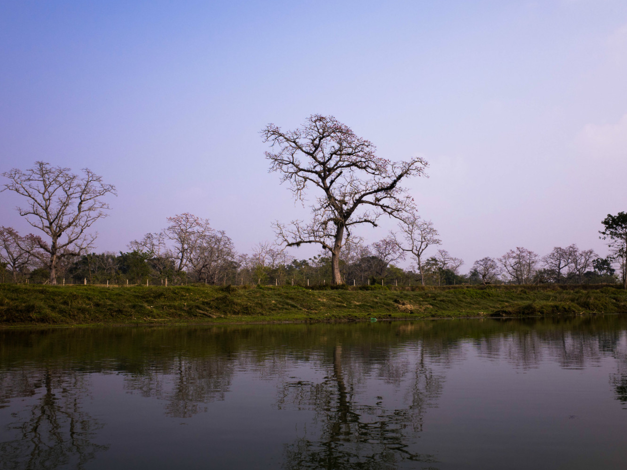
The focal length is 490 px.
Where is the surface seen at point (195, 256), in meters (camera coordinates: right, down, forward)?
(-18.25, 3.31, 76.00)

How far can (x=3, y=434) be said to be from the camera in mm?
7168

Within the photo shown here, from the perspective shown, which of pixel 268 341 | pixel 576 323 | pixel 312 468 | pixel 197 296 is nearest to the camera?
pixel 312 468

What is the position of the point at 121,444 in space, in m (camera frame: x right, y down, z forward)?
(-2.61, 2.84, 6.69)

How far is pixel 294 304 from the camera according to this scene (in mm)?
36834

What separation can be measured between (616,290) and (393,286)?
31.2 metres

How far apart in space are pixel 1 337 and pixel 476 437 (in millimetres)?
22143

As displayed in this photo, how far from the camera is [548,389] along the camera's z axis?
9872 millimetres

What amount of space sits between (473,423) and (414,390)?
2401mm

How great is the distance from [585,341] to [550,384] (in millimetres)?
9999

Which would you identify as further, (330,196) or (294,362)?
(330,196)

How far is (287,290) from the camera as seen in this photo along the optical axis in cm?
4117

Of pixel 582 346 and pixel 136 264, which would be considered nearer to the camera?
pixel 582 346

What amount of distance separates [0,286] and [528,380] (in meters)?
32.7

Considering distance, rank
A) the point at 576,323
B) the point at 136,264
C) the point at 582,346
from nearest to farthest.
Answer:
the point at 582,346 < the point at 576,323 < the point at 136,264

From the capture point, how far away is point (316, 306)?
1459 inches

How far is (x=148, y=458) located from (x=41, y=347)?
46.7 ft

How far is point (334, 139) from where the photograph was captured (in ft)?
159

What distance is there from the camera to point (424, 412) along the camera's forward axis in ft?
26.6

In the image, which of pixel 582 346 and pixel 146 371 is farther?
pixel 582 346

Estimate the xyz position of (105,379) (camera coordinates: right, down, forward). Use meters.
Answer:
(-4.82, 3.35, 11.42)

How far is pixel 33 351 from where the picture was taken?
16461mm

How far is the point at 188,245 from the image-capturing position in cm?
7514
